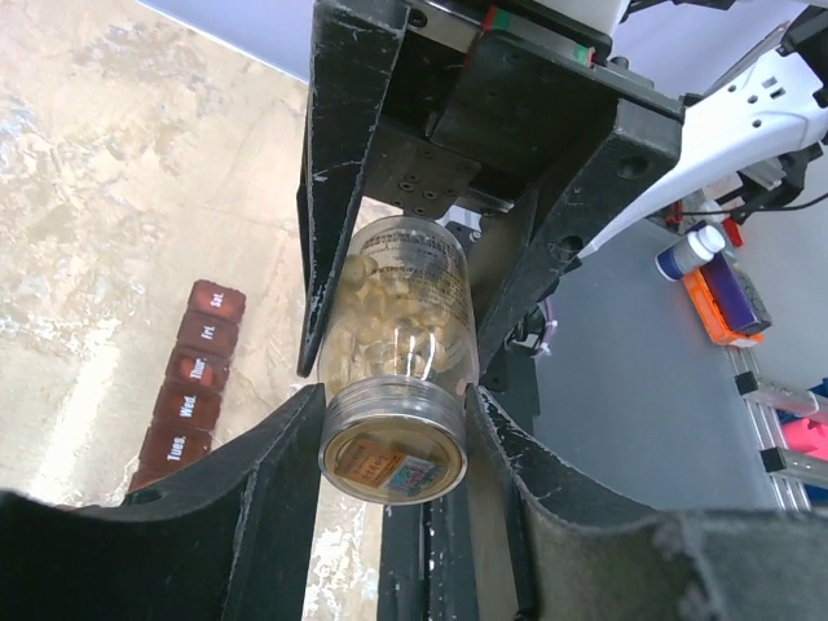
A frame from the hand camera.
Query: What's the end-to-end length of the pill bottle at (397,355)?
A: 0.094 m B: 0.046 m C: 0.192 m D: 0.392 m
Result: A
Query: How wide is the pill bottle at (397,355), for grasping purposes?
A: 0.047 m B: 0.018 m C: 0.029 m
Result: A
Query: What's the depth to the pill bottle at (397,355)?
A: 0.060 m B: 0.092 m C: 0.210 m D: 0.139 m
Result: D
